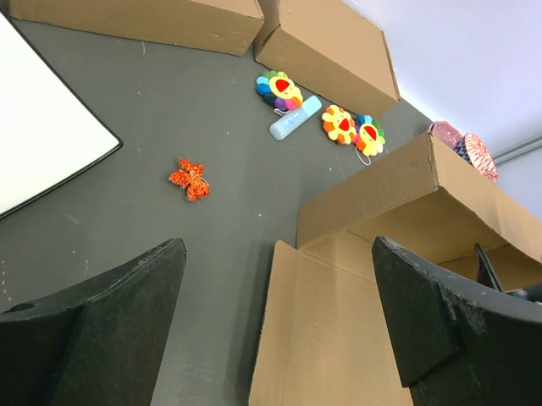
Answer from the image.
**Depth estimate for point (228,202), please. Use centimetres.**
Around 35.8 centimetres.

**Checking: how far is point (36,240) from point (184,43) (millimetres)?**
Around 277 millimetres.

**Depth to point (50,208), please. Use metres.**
Around 0.257 metres.

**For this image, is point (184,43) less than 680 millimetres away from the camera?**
Yes.

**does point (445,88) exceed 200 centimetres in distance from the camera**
No.

